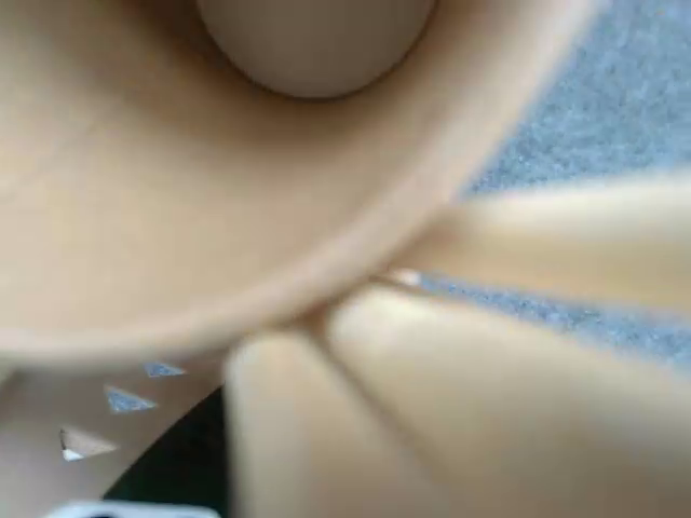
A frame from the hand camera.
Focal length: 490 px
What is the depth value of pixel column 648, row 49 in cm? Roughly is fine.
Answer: 15 centimeters
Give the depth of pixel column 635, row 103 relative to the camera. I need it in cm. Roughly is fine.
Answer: 16 centimeters
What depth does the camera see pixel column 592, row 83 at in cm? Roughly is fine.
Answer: 16 centimeters
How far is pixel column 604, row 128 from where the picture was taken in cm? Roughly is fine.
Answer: 17 centimeters
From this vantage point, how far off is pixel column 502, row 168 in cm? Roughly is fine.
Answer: 18 centimeters
